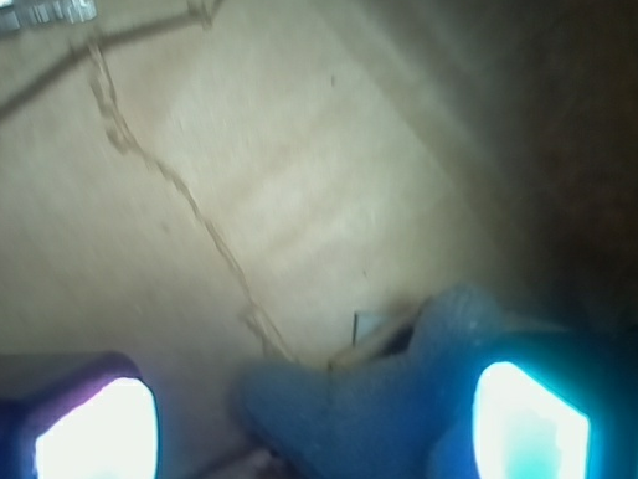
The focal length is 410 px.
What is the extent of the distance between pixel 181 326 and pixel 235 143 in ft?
0.170

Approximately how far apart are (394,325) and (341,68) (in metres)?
0.077

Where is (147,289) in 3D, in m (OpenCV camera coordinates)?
(-0.045, 0.013, 0.104)

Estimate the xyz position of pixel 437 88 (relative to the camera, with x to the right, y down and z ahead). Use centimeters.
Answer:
(3.6, -4.5, 12.3)

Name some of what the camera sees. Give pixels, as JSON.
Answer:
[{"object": "gray animal", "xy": [374, 420]}]

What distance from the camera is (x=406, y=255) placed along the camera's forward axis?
0.122 metres

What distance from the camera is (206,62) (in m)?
0.112

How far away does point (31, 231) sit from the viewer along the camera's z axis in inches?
3.83

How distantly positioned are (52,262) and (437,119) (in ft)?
0.377

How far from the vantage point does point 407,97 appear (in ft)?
0.407

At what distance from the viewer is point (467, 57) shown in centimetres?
11.8

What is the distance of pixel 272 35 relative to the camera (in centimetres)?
11.8

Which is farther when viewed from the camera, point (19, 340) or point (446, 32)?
point (446, 32)

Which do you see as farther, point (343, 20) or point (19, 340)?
point (343, 20)

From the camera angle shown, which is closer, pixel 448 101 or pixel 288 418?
pixel 288 418

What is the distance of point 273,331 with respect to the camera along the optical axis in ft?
0.365

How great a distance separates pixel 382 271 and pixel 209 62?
78 millimetres

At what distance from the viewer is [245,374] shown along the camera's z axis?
10.8cm
